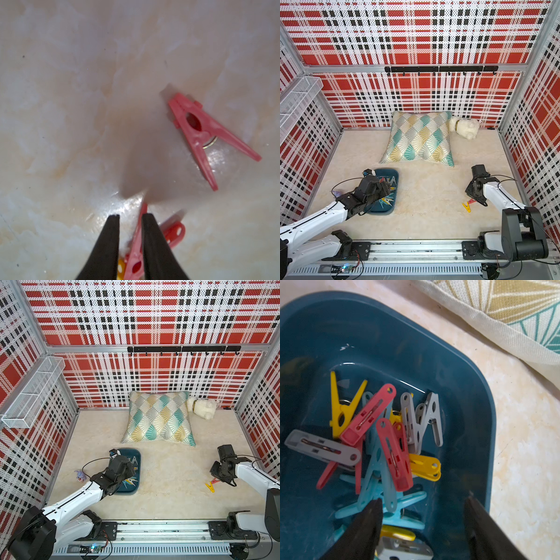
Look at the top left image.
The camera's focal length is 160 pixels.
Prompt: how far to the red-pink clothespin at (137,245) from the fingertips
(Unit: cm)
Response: 2.0

